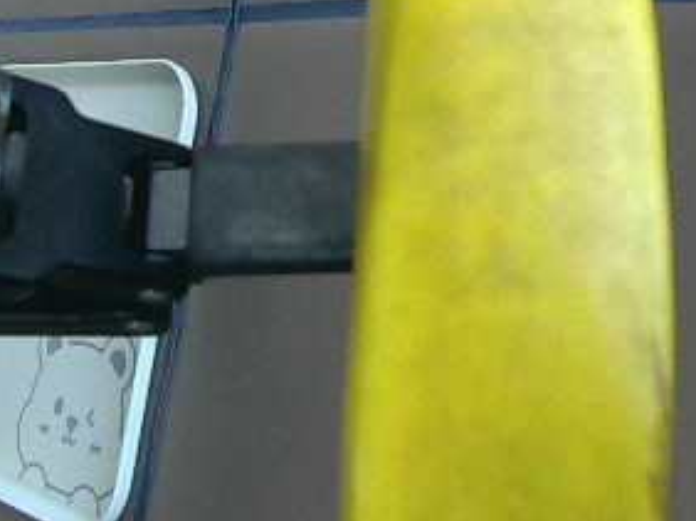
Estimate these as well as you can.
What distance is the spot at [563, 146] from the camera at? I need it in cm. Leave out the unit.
12.2
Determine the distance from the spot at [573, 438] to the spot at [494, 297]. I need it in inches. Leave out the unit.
0.6
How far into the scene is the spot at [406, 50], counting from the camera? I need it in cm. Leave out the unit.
12.7
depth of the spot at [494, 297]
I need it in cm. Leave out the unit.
12.1
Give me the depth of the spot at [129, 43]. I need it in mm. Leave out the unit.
693
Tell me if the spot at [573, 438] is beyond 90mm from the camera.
Yes.
